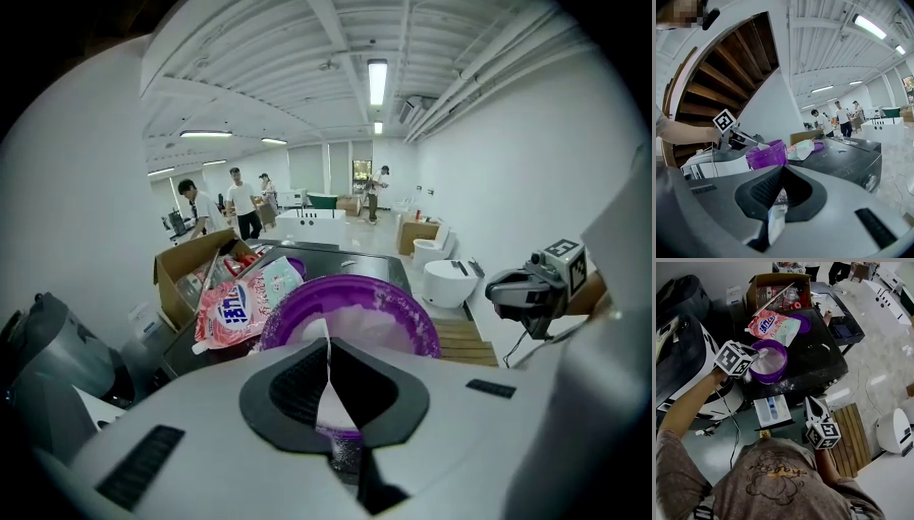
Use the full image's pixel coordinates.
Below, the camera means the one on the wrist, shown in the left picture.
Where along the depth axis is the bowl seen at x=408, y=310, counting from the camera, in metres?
Approximately 0.152 m.
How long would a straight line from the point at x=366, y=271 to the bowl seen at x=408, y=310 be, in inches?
Looks like 12.6 in.
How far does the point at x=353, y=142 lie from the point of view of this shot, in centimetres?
431.6 cm, roughly.
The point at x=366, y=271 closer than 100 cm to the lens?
Yes
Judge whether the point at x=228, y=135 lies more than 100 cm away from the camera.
Yes
